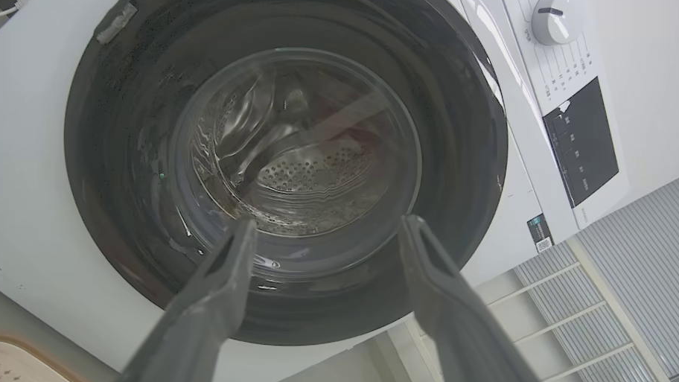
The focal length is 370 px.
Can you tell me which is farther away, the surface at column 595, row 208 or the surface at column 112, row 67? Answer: surface at column 595, row 208
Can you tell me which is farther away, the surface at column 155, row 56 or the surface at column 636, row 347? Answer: surface at column 636, row 347
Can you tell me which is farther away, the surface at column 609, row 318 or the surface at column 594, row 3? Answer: surface at column 609, row 318
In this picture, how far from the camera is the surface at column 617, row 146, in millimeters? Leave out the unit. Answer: 498
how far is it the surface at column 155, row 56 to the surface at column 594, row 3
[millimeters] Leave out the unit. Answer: 487
